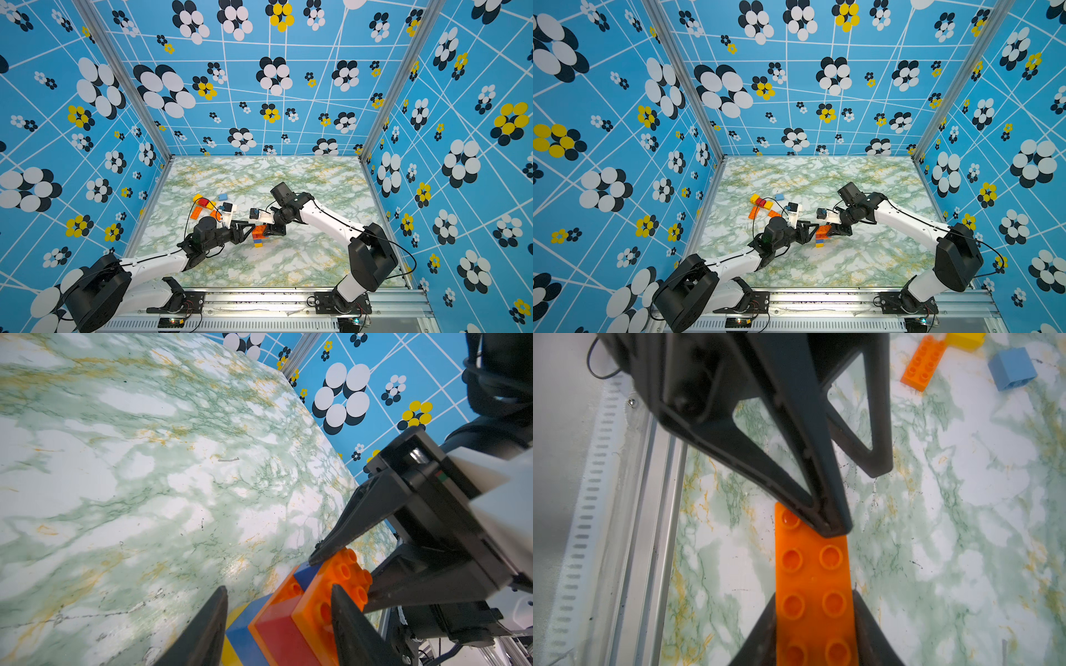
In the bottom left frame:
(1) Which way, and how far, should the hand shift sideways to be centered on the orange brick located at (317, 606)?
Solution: 0.022 m to the right
